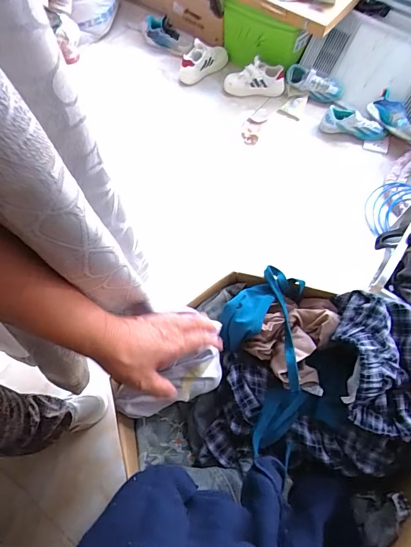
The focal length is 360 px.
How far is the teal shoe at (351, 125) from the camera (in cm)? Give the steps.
Opposite edges: (321, 118), (385, 134)
True size across the view: about 26.3 cm
Size in the image = sqrt((385 - 321)^2 + (134 - 118)^2) = 66 px
Depth = focal length * true size / size in the image = 360 * 26.3 / 66 = 143.5 cm
